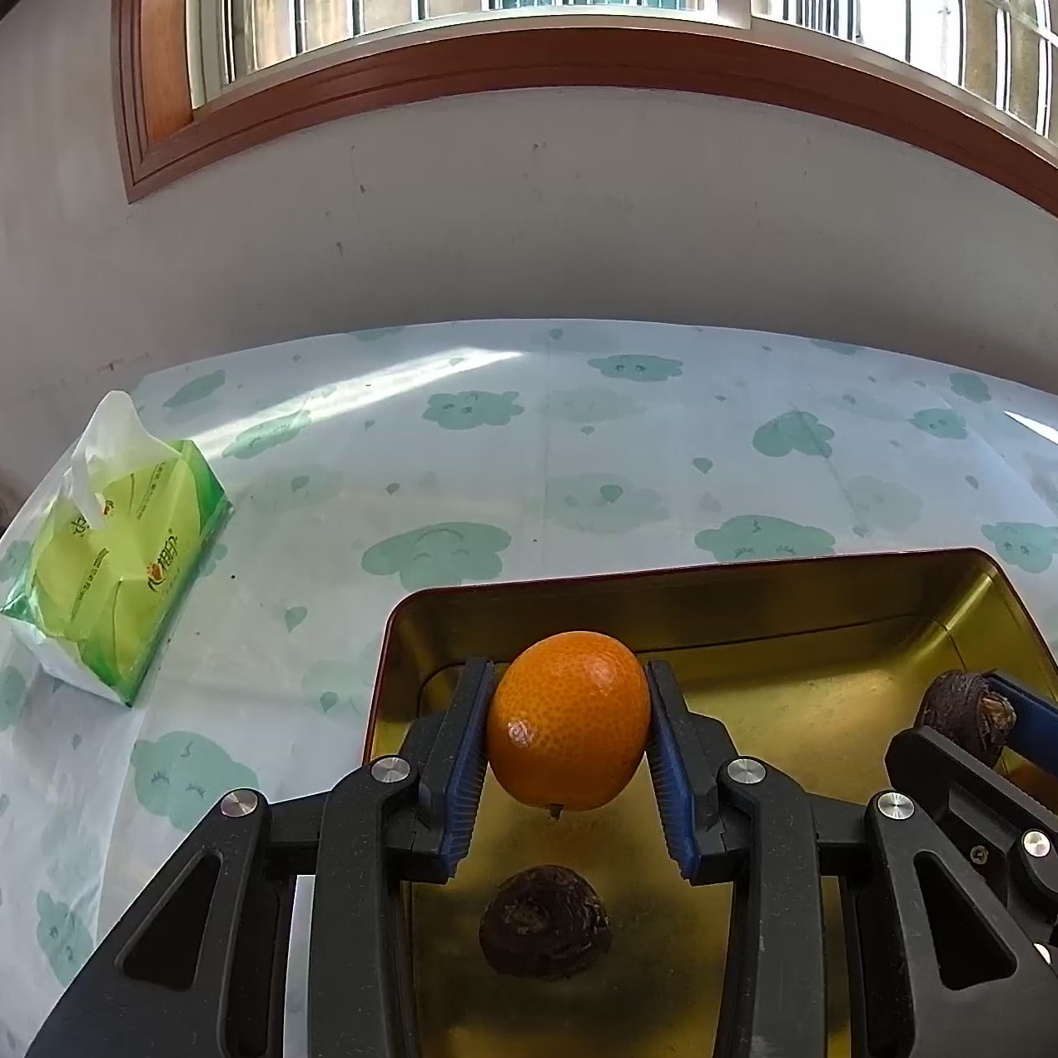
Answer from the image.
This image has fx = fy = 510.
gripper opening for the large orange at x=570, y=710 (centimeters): 3.2
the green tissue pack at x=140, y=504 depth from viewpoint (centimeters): 18.6
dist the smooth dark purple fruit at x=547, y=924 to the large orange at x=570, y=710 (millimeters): 68
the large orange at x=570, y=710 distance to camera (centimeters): 9.4
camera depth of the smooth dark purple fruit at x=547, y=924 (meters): 0.105
